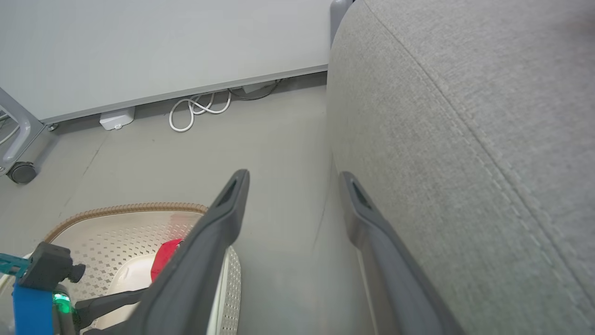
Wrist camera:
Q1. Camera distance of the point at (451, 160)?
A) 240 mm
B) 474 mm
C) 122 mm
D) 62 mm
A1. C

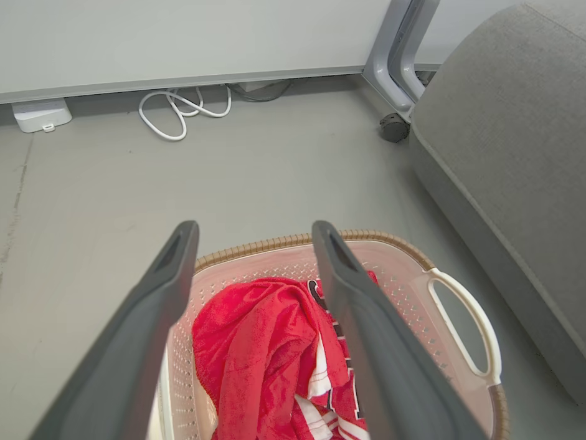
Q2. Camera distance of the point at (444, 178)?
A) 742 mm
B) 502 mm
A2. B

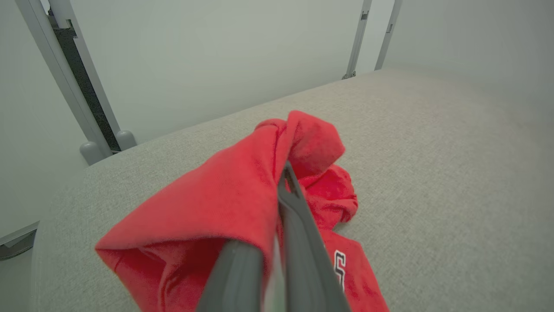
Q3. Camera distance of the point at (507, 116)?
A) 416 mm
B) 678 mm
A3. A

